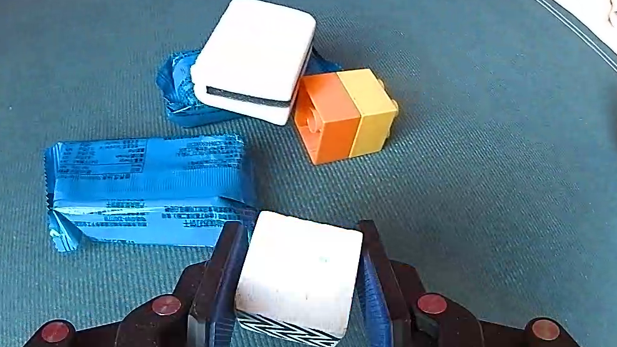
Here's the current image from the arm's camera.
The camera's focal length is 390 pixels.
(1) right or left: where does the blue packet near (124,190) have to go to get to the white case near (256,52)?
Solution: right
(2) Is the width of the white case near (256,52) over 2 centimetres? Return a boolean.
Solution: true
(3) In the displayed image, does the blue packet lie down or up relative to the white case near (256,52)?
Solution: down
